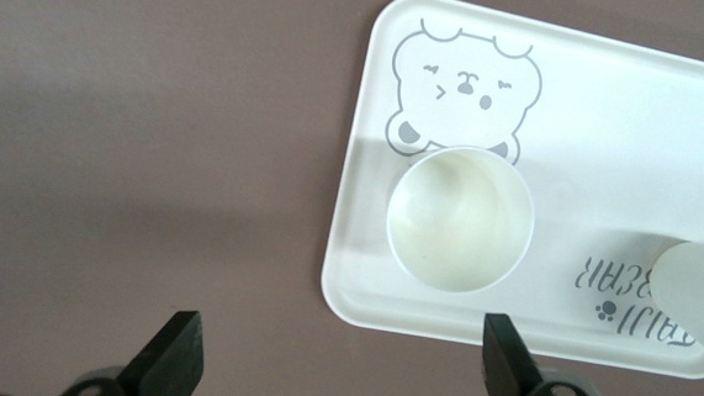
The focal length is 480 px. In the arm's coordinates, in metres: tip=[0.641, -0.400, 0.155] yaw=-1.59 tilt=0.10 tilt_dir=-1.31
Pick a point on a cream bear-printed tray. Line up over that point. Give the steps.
Cream bear-printed tray: at (635, 143)
Going straight down, the gripper lands at: (334, 240)
Error right in the image ≈ 0.211 m
Error up in the image ≈ 0.059 m
Image right, in the arm's axes = (cos(yaw), sin(yaw)) = (cos(-1.59), sin(-1.59)) = (-0.019, -1.000)
Image up, in the arm's axes = (-sin(yaw), cos(yaw)) = (1.000, -0.019)
Move = error right × image right + error up × image up = 0.211 × (-0.019, -1.000) + 0.059 × (1.000, -0.019) = (0.055, -0.212) m
Goal = tip + move = (0.641, -0.400) + (0.055, -0.212) = (0.696, -0.612) m
Distance to move = √(0.055² + (-0.212)²) = 0.219 m
Lined up before moving (within 0.02 m)? 0.219 ≥ 0.02, so no
